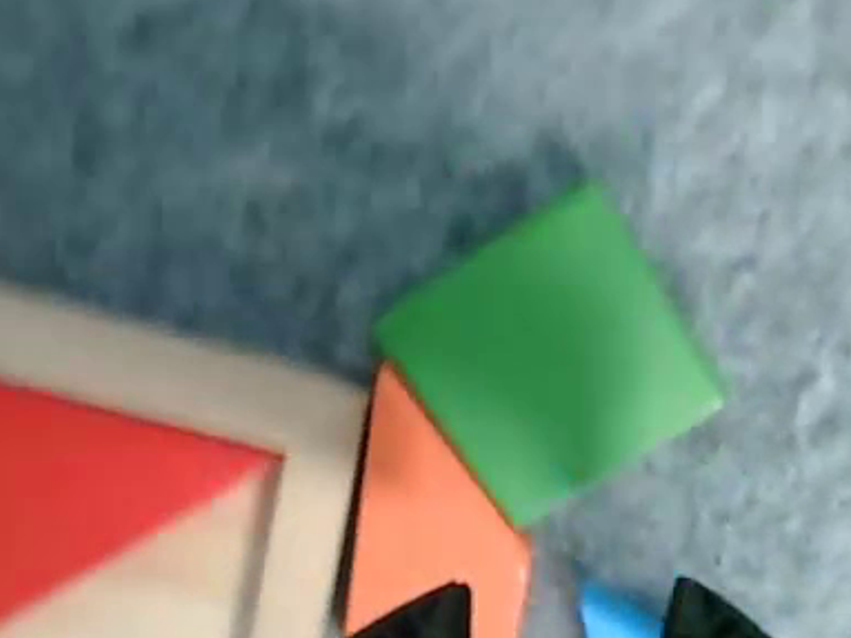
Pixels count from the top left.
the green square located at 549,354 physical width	0.03 m
